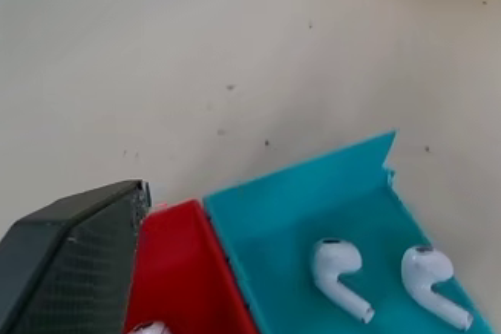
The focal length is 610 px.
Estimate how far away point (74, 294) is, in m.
0.073
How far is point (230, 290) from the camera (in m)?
0.173
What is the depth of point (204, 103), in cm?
27.3
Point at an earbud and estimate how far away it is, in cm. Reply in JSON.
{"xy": [425, 265], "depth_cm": 20.5}
